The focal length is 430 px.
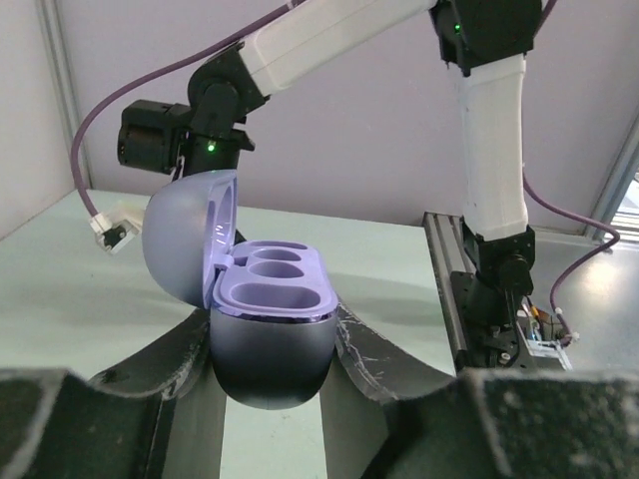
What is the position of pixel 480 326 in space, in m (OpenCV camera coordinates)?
(0.205, 0.112, 0.568)

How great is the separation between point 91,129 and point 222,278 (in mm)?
891

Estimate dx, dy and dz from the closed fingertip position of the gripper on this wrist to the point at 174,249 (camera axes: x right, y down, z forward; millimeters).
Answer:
(-19, -17, -51)

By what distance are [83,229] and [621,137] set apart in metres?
0.932

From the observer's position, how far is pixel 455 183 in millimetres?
832

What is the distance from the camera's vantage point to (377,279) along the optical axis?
66.1 centimetres

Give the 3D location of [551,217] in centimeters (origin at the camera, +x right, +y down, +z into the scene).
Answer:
(43.5, -4.2, 84.6)

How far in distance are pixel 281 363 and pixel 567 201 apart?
0.879m

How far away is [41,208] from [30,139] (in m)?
0.129

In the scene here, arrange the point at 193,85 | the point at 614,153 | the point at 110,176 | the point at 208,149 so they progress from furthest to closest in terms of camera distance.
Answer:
the point at 110,176 > the point at 614,153 > the point at 208,149 > the point at 193,85

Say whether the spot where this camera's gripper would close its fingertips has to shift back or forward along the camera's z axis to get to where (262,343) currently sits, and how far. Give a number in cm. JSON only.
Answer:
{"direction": "back", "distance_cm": 5.9}

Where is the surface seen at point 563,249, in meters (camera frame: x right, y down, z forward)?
(0.426, 0.018, 0.789)

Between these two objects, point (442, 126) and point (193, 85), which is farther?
point (442, 126)

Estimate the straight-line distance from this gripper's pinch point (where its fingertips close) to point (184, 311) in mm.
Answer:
449

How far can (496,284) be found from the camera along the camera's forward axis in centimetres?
52.8

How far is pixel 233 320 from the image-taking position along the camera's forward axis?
87mm

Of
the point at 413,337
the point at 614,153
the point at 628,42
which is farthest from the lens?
the point at 614,153

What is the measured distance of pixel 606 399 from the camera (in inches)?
1.41

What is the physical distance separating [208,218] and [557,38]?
0.775 metres

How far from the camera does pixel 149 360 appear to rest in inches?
3.06

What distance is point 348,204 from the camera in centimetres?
87.0

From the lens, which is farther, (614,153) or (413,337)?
(614,153)

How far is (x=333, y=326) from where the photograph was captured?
0.304 ft

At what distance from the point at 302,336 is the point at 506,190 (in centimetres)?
42.7

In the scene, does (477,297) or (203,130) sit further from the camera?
(477,297)

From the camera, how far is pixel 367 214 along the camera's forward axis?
34.58 inches

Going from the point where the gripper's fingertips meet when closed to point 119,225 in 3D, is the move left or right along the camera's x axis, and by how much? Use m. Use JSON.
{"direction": "left", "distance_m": 0.188}
